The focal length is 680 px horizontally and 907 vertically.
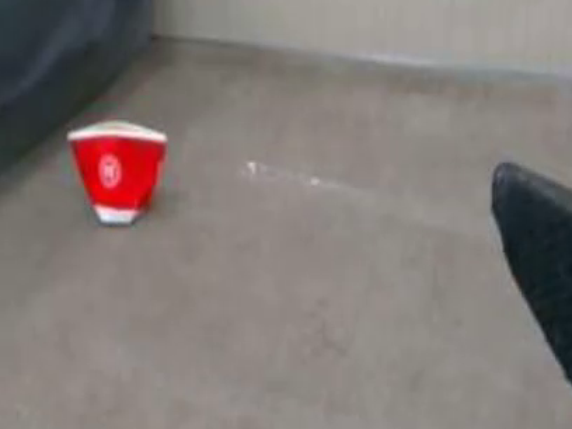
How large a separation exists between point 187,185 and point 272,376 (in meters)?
0.387

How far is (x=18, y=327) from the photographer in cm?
84.1

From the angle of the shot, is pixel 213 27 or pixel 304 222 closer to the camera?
pixel 304 222

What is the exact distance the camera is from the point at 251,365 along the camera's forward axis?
803 mm

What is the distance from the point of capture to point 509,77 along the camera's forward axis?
138.7 cm

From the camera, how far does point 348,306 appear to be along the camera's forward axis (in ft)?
2.902

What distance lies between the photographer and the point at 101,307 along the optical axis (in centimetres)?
87.2

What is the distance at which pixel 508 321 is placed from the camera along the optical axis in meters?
0.867

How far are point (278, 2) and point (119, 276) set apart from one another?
716mm

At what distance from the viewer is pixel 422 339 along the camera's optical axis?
83.8cm

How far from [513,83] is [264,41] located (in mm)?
498

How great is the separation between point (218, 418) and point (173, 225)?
0.332m

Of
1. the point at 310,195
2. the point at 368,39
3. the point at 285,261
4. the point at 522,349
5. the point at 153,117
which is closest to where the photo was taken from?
the point at 522,349

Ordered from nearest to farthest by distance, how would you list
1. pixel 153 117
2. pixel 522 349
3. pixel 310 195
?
1. pixel 522 349
2. pixel 310 195
3. pixel 153 117

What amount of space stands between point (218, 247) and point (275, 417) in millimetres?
278

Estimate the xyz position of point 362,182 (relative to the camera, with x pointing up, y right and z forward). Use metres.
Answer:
(0.037, 0.113, 1.101)

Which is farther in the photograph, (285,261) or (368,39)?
(368,39)

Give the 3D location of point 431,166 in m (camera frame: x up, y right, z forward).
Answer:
(0.058, 0.222, 1.145)

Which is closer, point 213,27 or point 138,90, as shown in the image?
point 138,90

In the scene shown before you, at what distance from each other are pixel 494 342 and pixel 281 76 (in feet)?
2.305

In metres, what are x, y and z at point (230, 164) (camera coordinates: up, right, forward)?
(0.062, -0.094, 1.151)

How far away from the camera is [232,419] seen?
0.739 meters

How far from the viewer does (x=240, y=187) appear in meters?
1.096
